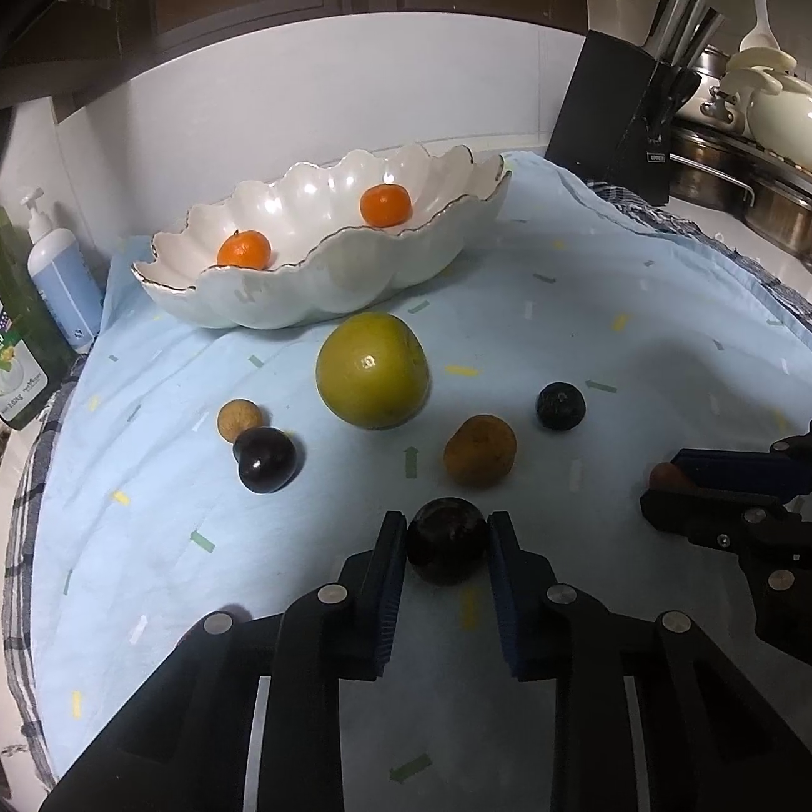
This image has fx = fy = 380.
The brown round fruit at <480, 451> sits 5.3 in from the camera.
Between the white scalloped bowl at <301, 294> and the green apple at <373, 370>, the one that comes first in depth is the green apple.
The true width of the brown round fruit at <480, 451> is 1.2 in.
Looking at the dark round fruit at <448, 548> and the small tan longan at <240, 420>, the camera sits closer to the dark round fruit.
